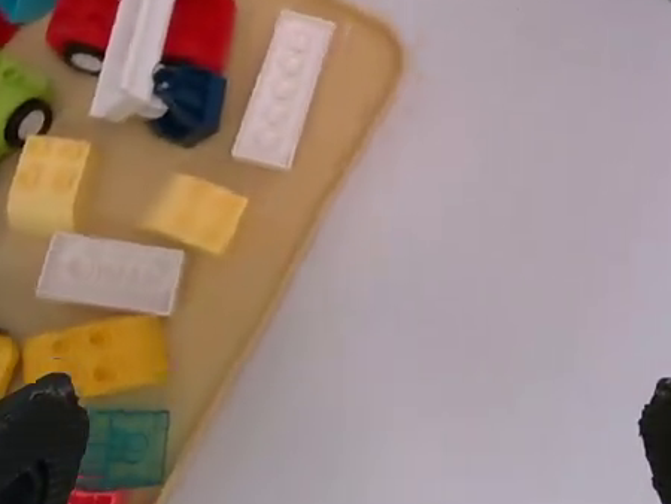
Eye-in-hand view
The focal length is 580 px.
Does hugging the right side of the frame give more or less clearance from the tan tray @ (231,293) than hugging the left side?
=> more
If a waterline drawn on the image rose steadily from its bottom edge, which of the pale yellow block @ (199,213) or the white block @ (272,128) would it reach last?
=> the white block
